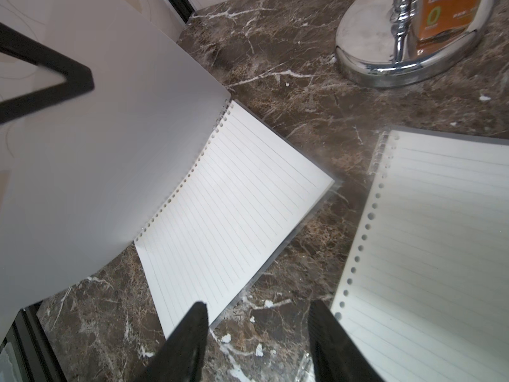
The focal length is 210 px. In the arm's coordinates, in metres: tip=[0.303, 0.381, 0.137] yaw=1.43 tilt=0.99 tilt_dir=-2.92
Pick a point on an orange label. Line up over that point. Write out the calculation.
Orange label: pixel (443, 16)
Going straight down, the gripper lands at: (322, 304)
Gap right in the picture ≈ 0.141 m
Gap up in the picture ≈ 0.212 m
Picture right, in the arm's axes = (cos(yaw), sin(yaw)) = (cos(1.43), sin(1.43)) = (0.140, 0.990)
Picture up, in the arm's axes = (-sin(yaw), cos(yaw)) = (-0.990, 0.140)
Move = gap right × picture right + gap up × picture up = 0.141 × (0.140, 0.990) + 0.212 × (-0.990, 0.140) = (-0.190, 0.169) m
Goal = tip + move = (0.303, 0.381) + (-0.190, 0.169) = (0.113, 0.550) m
Length of the move = √((-0.190)² + 0.169²) = 0.254 m
Lined up before moving (within 0.02 m)? 0.254 ≥ 0.02, so no
